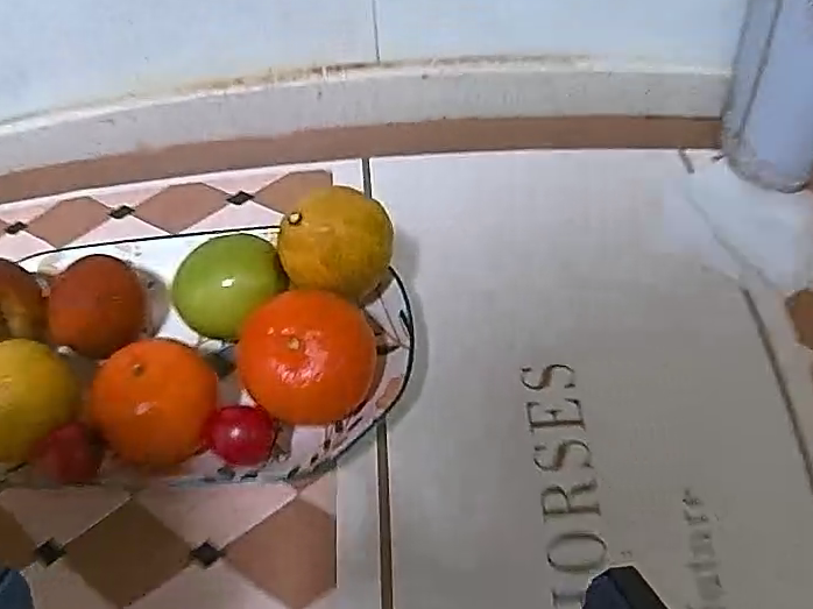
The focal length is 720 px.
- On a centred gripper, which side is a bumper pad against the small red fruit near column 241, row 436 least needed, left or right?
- Right
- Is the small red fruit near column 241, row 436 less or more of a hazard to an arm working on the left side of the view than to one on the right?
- More
